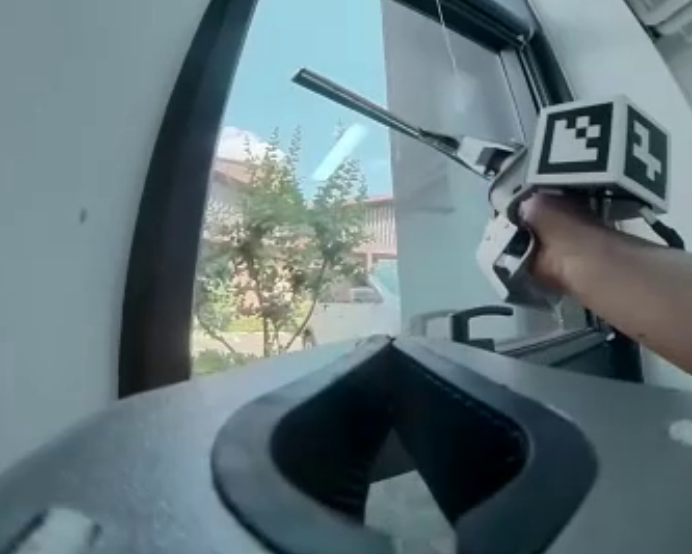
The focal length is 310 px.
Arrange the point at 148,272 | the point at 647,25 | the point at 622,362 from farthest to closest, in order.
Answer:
1. the point at 647,25
2. the point at 622,362
3. the point at 148,272

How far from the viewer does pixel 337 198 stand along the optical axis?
47.0cm

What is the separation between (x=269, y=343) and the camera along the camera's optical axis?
1.393 ft

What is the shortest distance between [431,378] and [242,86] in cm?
47.3

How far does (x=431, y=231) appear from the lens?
54.1 centimetres

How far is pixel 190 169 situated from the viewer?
259 mm

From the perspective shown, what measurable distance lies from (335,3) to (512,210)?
1.910ft

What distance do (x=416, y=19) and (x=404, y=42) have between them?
11.0 cm

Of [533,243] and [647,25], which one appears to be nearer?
[533,243]

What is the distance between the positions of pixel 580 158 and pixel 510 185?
2.26 inches

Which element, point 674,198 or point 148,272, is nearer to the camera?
point 148,272

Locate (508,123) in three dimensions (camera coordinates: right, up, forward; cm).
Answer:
(41.9, 38.1, 67.0)

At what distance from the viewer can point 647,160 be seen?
134mm

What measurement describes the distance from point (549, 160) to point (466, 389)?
17.6 cm

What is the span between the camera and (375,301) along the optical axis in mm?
488

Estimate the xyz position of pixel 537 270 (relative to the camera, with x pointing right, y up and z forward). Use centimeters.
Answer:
(14.5, -0.2, 21.7)

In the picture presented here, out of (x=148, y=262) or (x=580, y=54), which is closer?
(x=148, y=262)

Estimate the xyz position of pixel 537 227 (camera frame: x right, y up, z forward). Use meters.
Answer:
(0.141, 0.031, 0.205)

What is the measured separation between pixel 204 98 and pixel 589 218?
13.87 inches

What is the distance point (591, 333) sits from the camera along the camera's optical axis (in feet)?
1.63

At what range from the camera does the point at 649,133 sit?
132 mm

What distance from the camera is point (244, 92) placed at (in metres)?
0.40

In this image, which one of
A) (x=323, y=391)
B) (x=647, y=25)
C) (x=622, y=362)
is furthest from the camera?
(x=647, y=25)
